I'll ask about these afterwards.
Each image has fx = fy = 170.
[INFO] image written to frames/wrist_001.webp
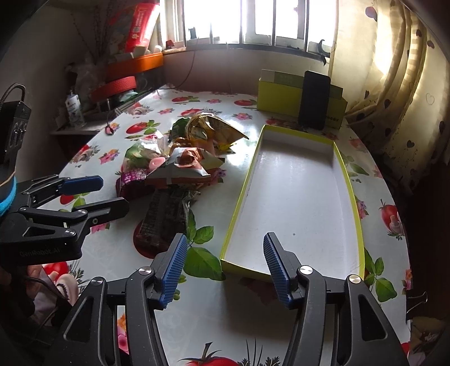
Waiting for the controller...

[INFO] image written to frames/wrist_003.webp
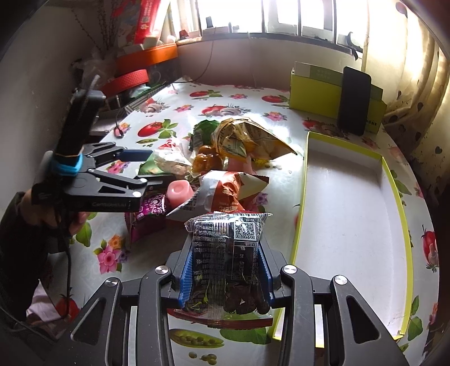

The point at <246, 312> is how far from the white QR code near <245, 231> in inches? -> 2.2 inches.
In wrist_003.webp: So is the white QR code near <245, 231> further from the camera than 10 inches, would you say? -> No.
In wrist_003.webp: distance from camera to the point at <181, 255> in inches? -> 3.6 inches.
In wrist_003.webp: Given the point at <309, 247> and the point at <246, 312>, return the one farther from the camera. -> The point at <309, 247>.
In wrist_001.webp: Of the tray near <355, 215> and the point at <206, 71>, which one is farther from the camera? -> The point at <206, 71>.
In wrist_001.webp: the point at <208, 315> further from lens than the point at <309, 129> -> No.
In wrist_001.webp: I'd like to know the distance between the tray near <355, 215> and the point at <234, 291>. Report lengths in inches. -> 6.9 inches.
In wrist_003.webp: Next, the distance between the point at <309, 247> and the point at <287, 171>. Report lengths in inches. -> 4.7 inches.
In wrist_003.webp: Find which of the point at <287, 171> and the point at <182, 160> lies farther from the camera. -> The point at <287, 171>.
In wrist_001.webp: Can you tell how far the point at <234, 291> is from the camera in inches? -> 6.1 inches.
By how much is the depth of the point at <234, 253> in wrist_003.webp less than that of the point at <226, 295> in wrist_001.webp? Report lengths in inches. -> 2.1 inches.
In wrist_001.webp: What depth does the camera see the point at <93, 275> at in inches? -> 6.0 inches.
